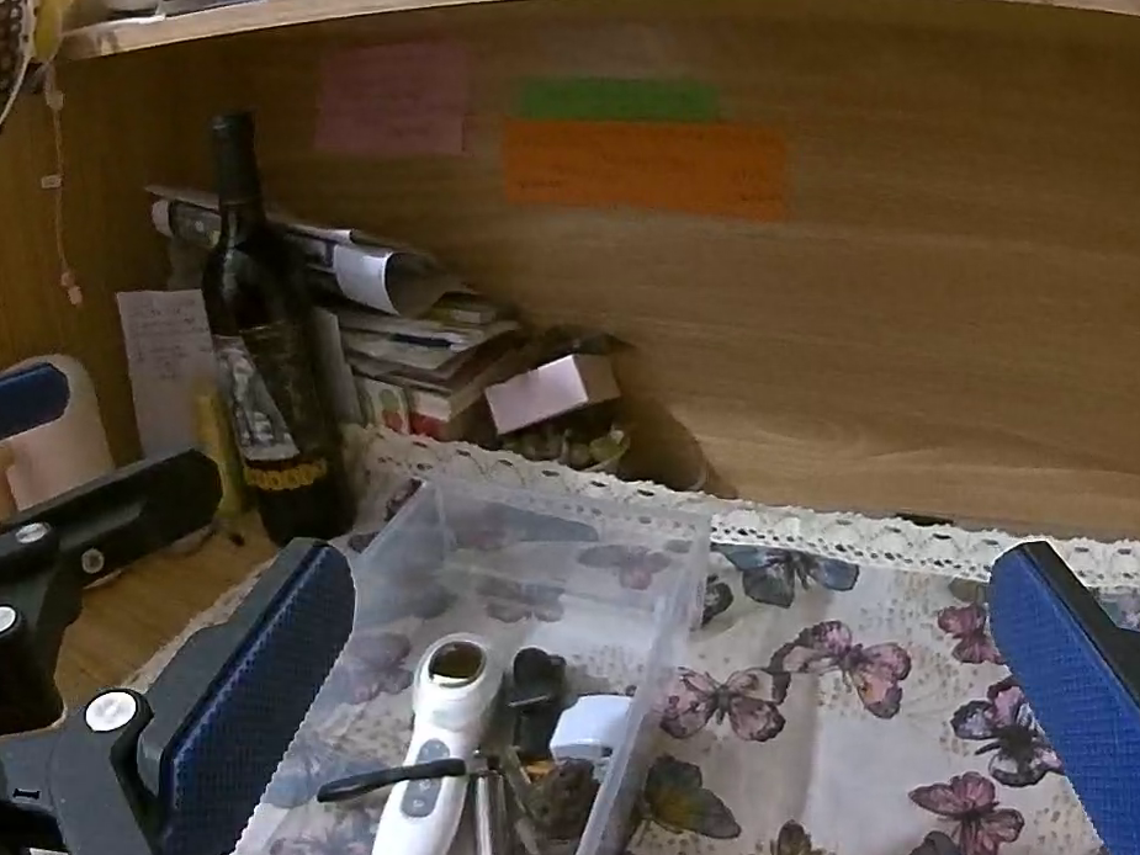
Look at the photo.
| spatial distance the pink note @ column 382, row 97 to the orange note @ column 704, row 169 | 265 mm |
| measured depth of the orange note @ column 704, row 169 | 502 mm |
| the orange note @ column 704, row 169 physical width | 58 mm |
